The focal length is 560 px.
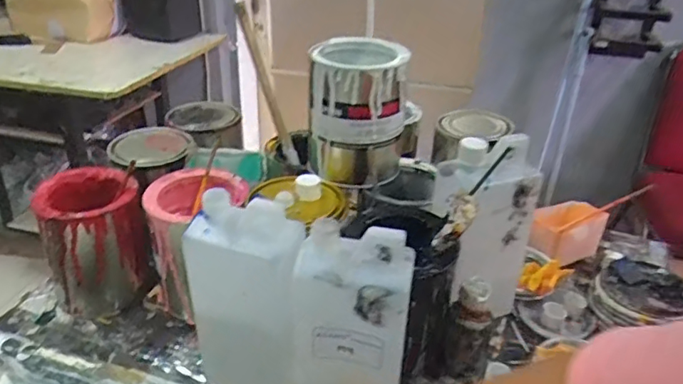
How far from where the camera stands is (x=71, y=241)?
0.594 m

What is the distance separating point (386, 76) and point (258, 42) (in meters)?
1.762

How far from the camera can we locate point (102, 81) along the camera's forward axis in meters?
1.773

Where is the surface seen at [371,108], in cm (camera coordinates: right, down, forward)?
(3.0, -8.6, 57.5)

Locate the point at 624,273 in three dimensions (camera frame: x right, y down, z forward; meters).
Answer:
(0.350, 0.101, 0.689)

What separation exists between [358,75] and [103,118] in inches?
57.32

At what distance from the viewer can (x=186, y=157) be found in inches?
27.46

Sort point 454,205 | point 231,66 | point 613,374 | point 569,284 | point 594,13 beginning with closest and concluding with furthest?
point 613,374, point 454,205, point 569,284, point 594,13, point 231,66

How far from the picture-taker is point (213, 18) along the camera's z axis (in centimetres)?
207.4

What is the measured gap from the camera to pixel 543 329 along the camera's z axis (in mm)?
656

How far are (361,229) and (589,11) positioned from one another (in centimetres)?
145.0

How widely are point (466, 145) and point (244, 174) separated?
0.299m

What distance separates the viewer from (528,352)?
2.096 feet

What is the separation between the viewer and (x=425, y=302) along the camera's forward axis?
546mm

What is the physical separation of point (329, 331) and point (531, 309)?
0.328 meters

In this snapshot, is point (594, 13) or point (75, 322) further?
point (594, 13)

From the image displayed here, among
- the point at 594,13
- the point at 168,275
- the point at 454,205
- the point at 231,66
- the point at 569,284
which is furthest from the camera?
the point at 231,66

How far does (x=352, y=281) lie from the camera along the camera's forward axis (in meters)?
0.433

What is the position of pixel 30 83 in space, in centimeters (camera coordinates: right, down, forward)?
(-82.5, -28.6, 147.9)

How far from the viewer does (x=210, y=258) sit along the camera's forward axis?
0.479 metres

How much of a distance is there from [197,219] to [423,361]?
0.895 ft

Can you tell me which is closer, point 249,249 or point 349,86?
point 249,249
